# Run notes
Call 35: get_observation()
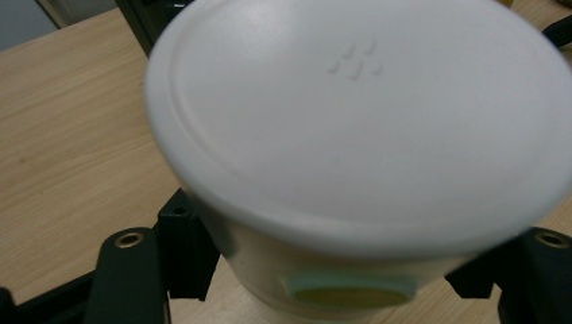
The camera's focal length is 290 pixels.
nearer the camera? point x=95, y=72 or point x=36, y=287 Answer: point x=36, y=287
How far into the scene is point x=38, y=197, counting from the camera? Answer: 9.0 in
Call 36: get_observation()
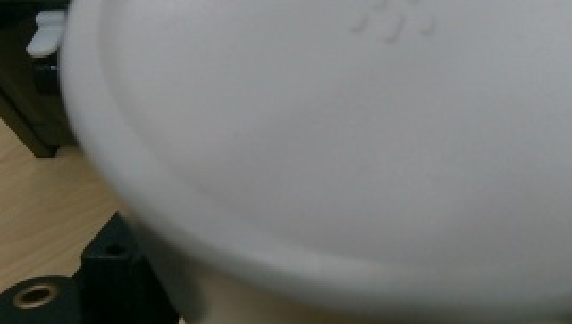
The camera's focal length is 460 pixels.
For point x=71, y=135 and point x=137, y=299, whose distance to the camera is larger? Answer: point x=71, y=135
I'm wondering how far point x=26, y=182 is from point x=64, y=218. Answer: 1.5 in
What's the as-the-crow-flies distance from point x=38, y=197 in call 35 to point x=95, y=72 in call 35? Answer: 6.1 in
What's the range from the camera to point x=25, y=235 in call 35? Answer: 8.3 in
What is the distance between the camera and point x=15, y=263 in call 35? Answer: 7.8 in
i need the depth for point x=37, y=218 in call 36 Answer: 9.8 in
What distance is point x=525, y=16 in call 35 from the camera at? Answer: 13.0 in
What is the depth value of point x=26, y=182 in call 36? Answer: 10.4 in
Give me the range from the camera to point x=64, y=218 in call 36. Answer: 9.8 in
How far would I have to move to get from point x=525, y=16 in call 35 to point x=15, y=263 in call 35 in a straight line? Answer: 20.9 in
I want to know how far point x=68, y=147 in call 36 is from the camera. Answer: 11.0 in
